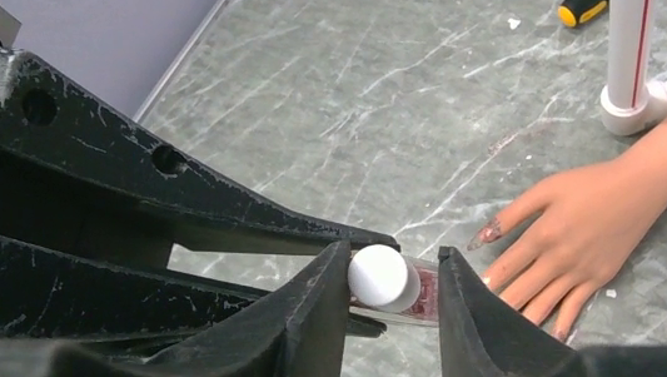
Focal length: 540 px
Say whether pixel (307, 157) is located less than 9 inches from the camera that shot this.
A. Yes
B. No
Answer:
B
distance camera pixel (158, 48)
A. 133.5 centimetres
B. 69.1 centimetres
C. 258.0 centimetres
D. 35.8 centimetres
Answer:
B
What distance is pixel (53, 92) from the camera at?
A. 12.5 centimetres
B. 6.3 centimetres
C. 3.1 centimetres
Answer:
A
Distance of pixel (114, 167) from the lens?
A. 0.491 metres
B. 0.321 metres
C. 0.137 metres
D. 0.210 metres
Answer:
C
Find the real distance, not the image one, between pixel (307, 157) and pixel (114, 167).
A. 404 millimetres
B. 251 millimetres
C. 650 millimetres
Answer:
A
